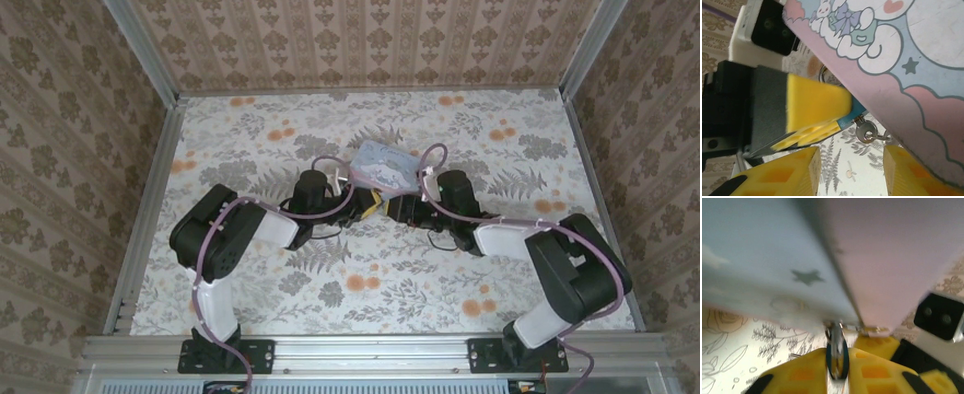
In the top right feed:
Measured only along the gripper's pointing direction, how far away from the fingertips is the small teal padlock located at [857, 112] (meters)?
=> 0.02
